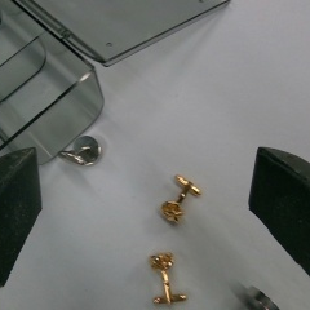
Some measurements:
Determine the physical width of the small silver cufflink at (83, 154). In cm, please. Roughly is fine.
2cm
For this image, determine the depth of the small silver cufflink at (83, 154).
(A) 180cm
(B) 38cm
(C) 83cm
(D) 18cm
D
